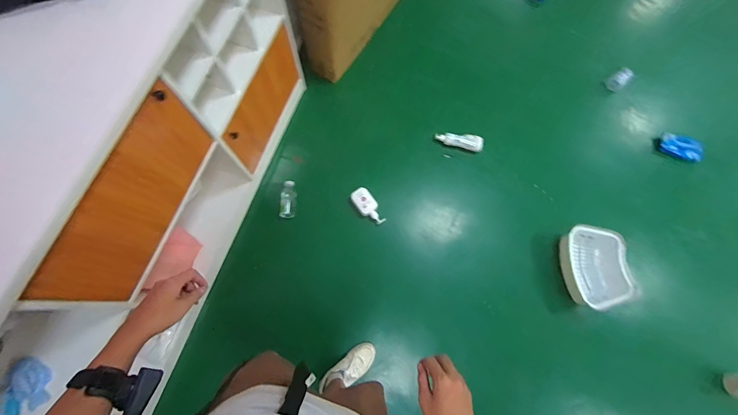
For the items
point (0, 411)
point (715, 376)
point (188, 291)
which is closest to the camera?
point (188, 291)

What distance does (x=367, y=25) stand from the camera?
69.18 inches

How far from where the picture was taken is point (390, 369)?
1612 millimetres

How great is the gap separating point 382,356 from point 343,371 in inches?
12.84

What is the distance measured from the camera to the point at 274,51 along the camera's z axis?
57.13 inches

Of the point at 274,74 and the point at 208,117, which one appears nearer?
the point at 208,117

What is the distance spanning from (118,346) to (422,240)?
1412 millimetres

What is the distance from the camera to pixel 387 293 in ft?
5.83

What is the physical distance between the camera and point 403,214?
1.82 m

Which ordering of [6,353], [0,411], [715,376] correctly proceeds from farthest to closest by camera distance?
[715,376] → [6,353] → [0,411]

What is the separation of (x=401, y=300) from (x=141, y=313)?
135.8 centimetres

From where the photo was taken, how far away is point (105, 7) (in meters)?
0.82

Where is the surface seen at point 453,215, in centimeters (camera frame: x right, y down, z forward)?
(42.9, 4.3, 167.4)

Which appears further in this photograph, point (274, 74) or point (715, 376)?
point (715, 376)

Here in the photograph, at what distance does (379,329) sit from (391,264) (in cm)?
34.2

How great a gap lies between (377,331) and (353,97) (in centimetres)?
131.3

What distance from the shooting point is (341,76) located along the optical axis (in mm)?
1924

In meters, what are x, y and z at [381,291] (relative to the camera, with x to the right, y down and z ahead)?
(0.066, 0.459, 1.797)

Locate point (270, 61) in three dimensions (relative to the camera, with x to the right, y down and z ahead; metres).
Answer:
(-0.435, -0.643, 1.459)

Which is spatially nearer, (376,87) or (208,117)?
(208,117)

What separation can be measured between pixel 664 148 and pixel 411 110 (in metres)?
1.48

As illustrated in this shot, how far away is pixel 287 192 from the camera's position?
64.83 inches

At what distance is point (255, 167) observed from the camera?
1.59 metres
